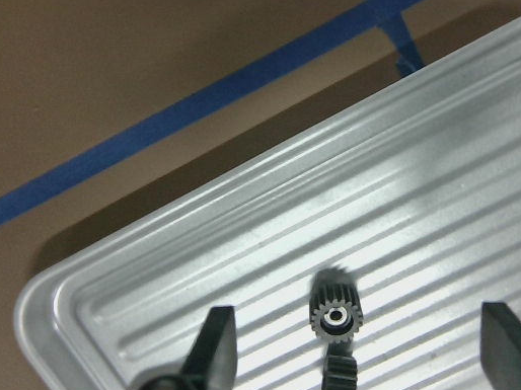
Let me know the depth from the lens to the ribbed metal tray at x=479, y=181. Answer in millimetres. Close to 189 millimetres.
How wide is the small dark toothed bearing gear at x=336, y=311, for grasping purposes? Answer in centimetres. Best guess: 2.1 centimetres.
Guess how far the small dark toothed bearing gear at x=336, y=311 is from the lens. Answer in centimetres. 19.4 centimetres from the camera.
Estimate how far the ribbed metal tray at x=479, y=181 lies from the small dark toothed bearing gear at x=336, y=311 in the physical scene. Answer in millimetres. It comes to 79 millimetres.
